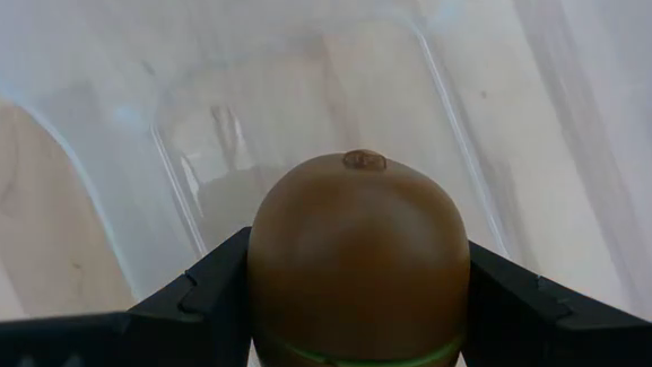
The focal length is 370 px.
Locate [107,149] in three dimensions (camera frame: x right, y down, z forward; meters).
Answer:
(-0.078, -0.012, 0.129)

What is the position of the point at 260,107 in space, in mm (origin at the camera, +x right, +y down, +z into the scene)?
(-25, -29, 140)

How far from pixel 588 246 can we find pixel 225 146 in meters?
0.17

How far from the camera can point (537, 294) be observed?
0.221 feet

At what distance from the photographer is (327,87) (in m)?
0.15

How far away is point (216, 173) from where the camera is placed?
0.14 meters

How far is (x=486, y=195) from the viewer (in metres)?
0.16

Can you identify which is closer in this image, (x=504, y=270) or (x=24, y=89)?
(x=504, y=270)

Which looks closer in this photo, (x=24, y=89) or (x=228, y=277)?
(x=228, y=277)

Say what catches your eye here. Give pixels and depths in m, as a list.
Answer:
- brown kiwi (354, 251): 0.067 m

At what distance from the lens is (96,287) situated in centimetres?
12.7

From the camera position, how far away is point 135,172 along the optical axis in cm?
13.1

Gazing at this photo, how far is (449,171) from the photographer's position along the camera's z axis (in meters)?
0.15

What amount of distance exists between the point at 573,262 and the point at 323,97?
0.14 m

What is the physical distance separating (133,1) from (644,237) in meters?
0.24

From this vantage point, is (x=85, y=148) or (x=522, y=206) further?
(x=522, y=206)

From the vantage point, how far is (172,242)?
133mm

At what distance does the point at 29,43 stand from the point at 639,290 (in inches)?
10.84
